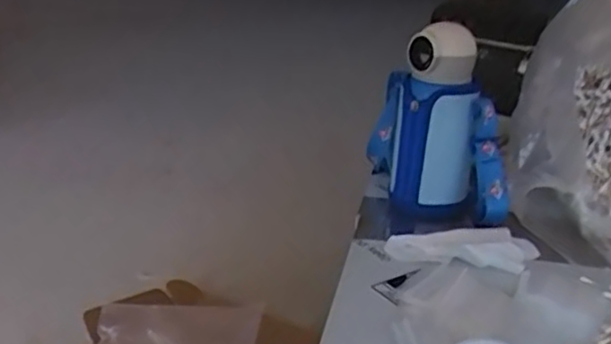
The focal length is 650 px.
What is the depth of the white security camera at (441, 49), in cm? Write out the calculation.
Endpoints: (406, 53), (477, 53)
True size ≈ 7.8 cm
Size in the image = 477 − 406 = 71 px
Distance from the camera = focal length × true size ÷ size in the image = 650 × 7.8 ÷ 71 = 71.4 cm
